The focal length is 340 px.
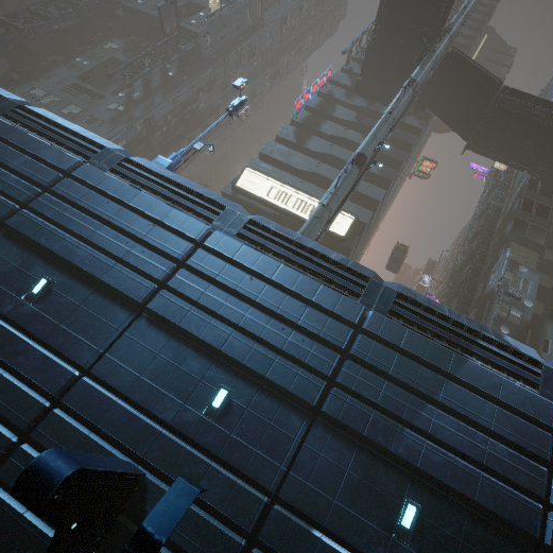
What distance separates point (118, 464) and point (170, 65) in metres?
48.0

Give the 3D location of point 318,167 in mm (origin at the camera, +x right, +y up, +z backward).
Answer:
(3918, 9881, -31206)

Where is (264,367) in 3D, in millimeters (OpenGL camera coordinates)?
(-316, -2587, -9481)

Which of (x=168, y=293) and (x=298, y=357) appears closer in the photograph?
(x=298, y=357)

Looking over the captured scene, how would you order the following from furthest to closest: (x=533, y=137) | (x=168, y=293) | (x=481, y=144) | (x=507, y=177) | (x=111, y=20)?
(x=111, y=20)
(x=507, y=177)
(x=481, y=144)
(x=533, y=137)
(x=168, y=293)

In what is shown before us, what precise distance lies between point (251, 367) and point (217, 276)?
3.21 m

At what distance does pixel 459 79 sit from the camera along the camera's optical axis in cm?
2952

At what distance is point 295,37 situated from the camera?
61364 millimetres

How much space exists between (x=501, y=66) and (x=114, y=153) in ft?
198

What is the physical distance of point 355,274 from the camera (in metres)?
11.9

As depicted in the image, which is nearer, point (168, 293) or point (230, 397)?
point (230, 397)

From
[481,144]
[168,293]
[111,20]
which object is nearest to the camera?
[168,293]

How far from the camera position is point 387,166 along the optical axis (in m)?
33.3

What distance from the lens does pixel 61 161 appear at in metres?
13.5

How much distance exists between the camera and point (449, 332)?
1100 centimetres

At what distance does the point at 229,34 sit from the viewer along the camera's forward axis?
4698 centimetres

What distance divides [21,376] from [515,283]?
96.4 feet

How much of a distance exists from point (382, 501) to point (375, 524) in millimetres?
532

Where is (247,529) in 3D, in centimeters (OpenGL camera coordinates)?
(-64, -574, -750)

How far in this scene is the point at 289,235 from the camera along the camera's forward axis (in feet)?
42.2

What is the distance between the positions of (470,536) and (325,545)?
356 cm

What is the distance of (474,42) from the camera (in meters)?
46.8

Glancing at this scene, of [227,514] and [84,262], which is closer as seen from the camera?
[227,514]
